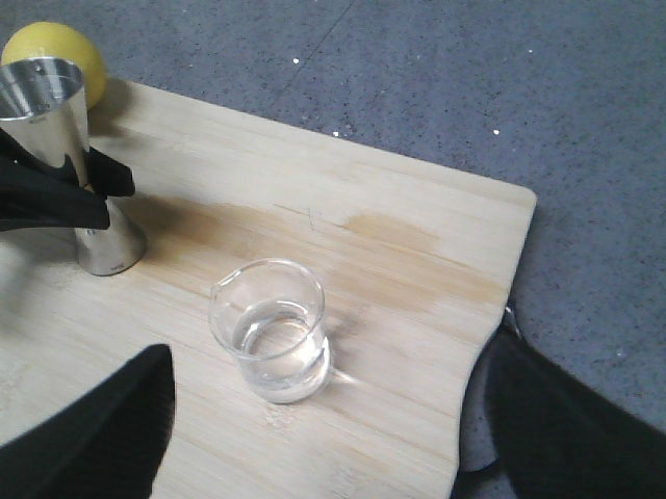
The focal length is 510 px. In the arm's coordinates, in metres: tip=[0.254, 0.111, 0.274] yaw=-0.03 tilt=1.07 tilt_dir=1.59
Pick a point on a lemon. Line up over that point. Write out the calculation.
Lemon: pixel (43, 38)
Where the gripper would land: below the image
Error right in the image ~ -0.194 m
Error up in the image ~ 0.275 m
Image right, in the arm's axes = (cos(yaw), sin(yaw)) = (cos(-0.03), sin(-0.03)) = (1.000, -0.030)
Image up, in the arm's axes = (-sin(yaw), cos(yaw)) = (0.030, 1.000)
Move = error right * image right + error up * image up = -0.194 * (1.000, -0.030) + 0.275 * (0.030, 1.000) = (-0.186, 0.281) m
Target = tip + move = (0.254, 0.111) + (-0.186, 0.281) = (0.068, 0.392) m
Distance to move = sqrt((-0.186)**2 + 0.281**2) = 0.337 m
Already lined up (within 0.02 m)? 0.337 >= 0.02, so no
